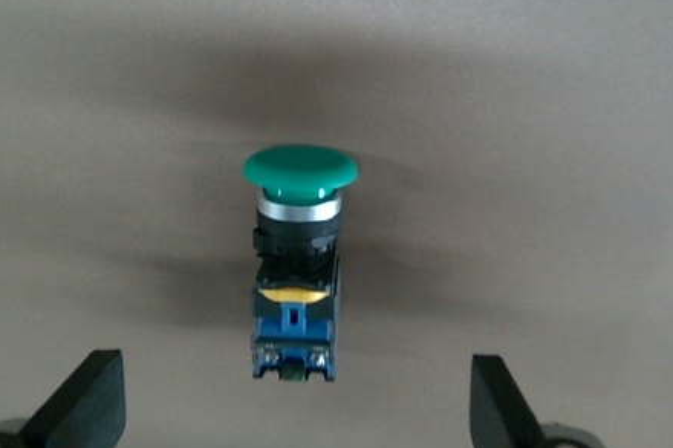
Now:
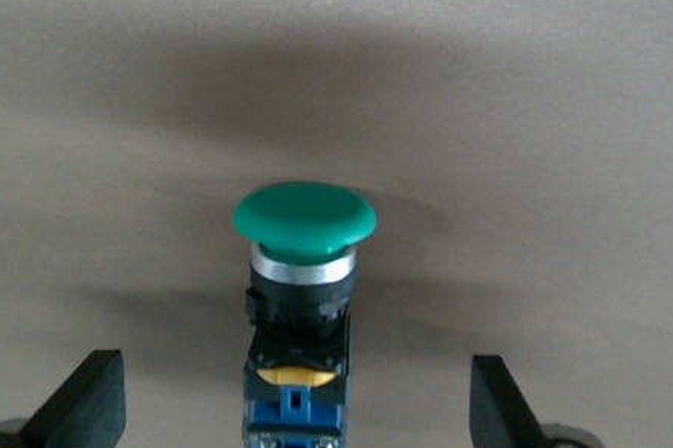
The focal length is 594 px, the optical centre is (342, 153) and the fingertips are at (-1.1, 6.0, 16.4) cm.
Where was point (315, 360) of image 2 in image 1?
[309, 283]
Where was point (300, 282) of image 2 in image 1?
[297, 219]
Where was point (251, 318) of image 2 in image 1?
[258, 252]
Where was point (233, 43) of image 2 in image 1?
[241, 32]
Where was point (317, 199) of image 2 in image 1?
[311, 155]
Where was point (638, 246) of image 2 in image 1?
[599, 225]
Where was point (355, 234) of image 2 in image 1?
[342, 180]
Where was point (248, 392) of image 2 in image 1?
[256, 311]
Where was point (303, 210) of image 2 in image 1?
[300, 162]
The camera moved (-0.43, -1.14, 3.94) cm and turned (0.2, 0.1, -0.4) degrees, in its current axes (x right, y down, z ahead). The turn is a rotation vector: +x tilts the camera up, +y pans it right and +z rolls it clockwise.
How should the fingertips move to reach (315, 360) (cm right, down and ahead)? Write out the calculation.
Match in image 1: (309, 283)
Lens distortion: small
Corrected for the turn = (309, 283) rotated by (-0.2, -0.1, 0.4) degrees = (307, 285)
Disparity in y = 285 - 360 = -75 px
Pixels from centre = 285 - 153 = 132 px
Depth = (focal length × move down - pixels from centre × move ahead) / disparity = (594 × (-1.14) - 132 × 3.94) / (-75) = (-677.16 - 520.08) / (-75) = -1197.24 / (-75) = 16.0 cm
Right of the camera = (x - centre x) × depth / focal length = (315 - 342) × 16.0 / 594 = -0.7 cm
Down from the camera = (y - centre y) × depth / focal length = (360 - 153) × 16.0 / 594 = 5.6 cm
Offset = (right, down, depth) - fingertips = (-0.7, 5.6, 16.0) - (-1.1, 6.0, 16.4) = (0.4, -0.4, -0.4) cm
Would the fingertips close on that exact spot? yes
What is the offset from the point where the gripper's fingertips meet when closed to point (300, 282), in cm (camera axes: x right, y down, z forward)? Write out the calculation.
Match in image 1: (297, 219)
Lens distortion: small
Corrected for the turn = (297, 219) rotated by (-0.2, -0.1, 0.4) degrees = (295, 221)
Disparity in y = 221 - 282 = -61 px
Pixels from centre = 221 - 153 = 68 px
Depth = (focal length × move down - pixels from centre × move ahead) / disparity = (594 × (-1.14) - 68 × 3.94) / (-61) = (-677.16 - 267.92) / (-61) = -945.08 / (-61) = 15.5 cm
Right of the camera = (x - centre x) × depth / focal length = (300 - 342) × 15.5 / 594 = -1.1 cm
Down from the camera = (y - centre y) × depth / focal length = (282 - 153) × 15.5 / 594 = 3.4 cm
Offset = (right, down, depth) - fingertips = (-1.1, 3.4, 15.5) - (-1.1, 6.0, 16.4) = (0.0, -2.6, -0.9) cm
Would the fingertips close on that exact spot? no
